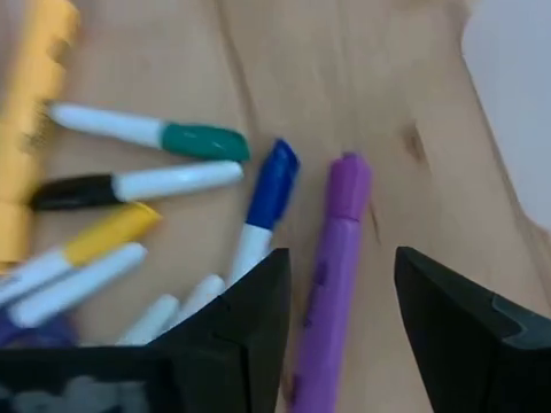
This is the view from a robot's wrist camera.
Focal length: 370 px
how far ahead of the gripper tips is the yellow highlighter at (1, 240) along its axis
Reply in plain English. Projected onto the approach axis, the distance from the fingertips to the yellow highlighter at (1, 240) comes to 3.4 centimetres.
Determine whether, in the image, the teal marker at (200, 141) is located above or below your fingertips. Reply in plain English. In the image, the teal marker at (200, 141) is above the fingertips.
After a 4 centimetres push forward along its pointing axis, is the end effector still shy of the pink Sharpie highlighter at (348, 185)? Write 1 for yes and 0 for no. 1
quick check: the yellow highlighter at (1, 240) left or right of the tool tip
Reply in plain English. To grasp the yellow highlighter at (1, 240), the jaws have to slide left.
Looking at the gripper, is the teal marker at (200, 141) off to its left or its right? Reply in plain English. To reach the teal marker at (200, 141), the hand has to go left.
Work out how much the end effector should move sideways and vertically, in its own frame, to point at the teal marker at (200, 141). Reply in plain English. To center the teal marker at (200, 141) on the tool axis, the gripper moves 5.8 centimetres to the left and 2.5 centimetres up.
